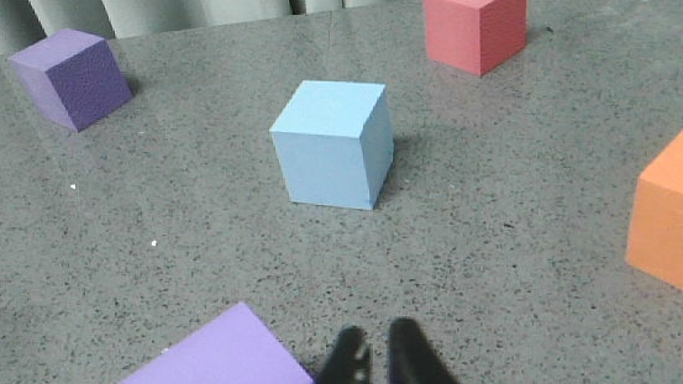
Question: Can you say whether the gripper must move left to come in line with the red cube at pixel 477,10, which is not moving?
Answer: No.

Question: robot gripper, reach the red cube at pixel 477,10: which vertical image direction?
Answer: Up.

